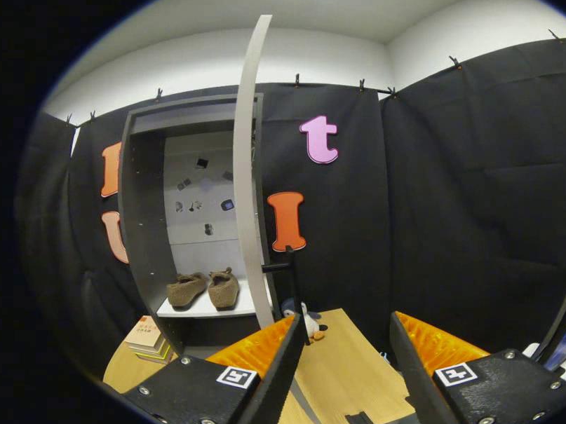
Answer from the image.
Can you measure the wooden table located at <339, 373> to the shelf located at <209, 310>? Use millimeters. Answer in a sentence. The distance from the wooden table located at <339, 373> to the shelf located at <209, 310> is 477 mm.
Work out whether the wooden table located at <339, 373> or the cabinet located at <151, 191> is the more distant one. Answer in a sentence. Between the wooden table located at <339, 373> and the cabinet located at <151, 191>, the object deeper in the scene is the cabinet.
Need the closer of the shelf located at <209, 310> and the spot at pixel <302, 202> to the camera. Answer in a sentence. Comparing the shelf located at <209, 310> with the spot at pixel <302, 202>, the nearer to the camera is the shelf located at <209, 310>.
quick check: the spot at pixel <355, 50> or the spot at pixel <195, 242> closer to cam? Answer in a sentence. In the depth comparison of the spot at pixel <355, 50> and the spot at pixel <195, 242>, the closer one is the spot at pixel <195, 242>.
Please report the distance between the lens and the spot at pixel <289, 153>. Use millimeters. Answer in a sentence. The camera sees the spot at pixel <289, 153> at a depth of 1254 mm.
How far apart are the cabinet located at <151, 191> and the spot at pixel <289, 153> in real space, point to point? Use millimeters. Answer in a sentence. The cabinet located at <151, 191> and the spot at pixel <289, 153> sit about 788 mm from each other.
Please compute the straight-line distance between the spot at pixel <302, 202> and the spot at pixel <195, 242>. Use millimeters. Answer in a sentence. The straight-line distance between the spot at pixel <302, 202> and the spot at pixel <195, 242> is 635 mm.
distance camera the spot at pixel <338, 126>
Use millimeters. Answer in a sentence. The spot at pixel <338, 126> lies at roughly 1245 mm from the camera.
